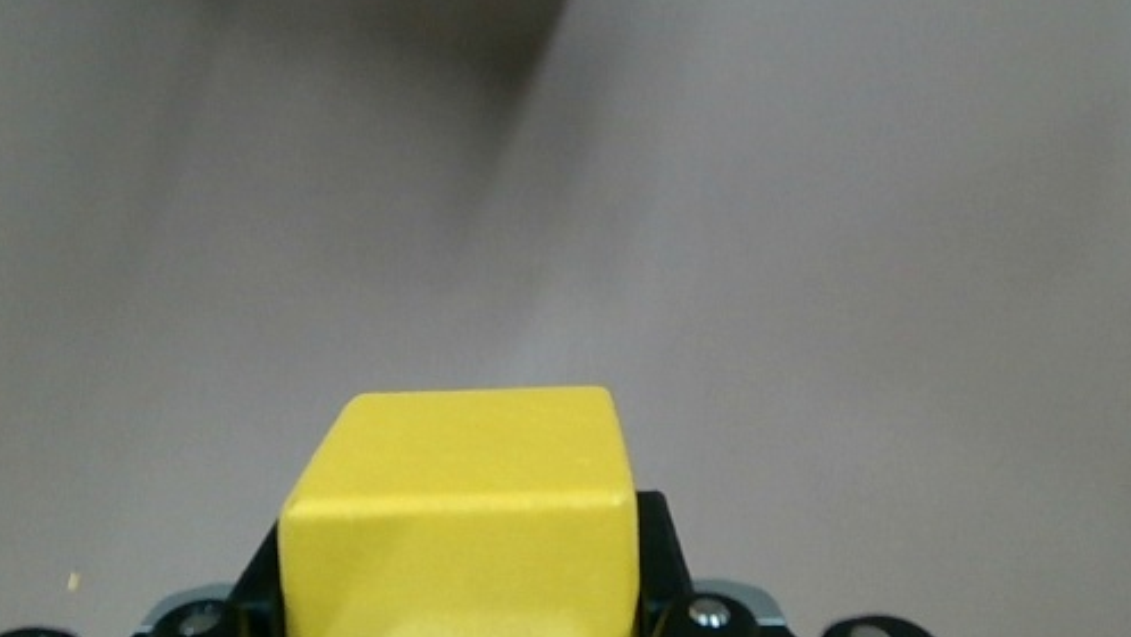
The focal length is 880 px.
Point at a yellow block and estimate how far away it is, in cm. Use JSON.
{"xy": [456, 528], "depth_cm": 12.1}
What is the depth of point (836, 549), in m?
0.387
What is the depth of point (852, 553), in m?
0.387
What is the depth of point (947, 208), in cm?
39.3
